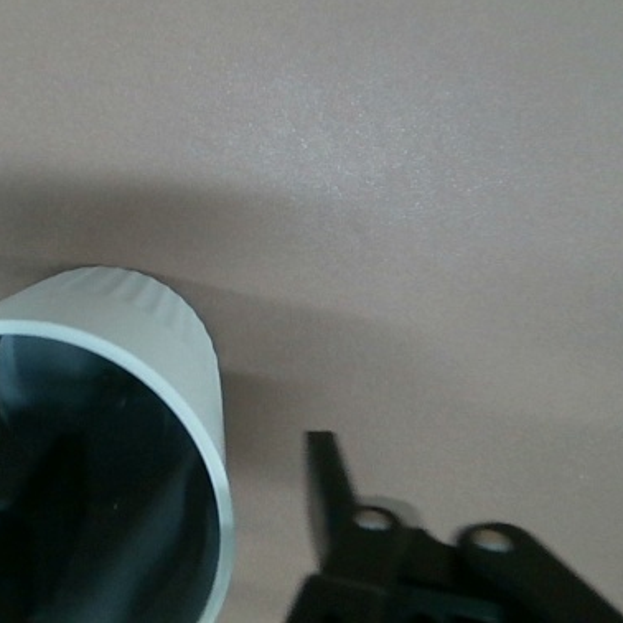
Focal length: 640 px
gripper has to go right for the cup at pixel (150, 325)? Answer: No.
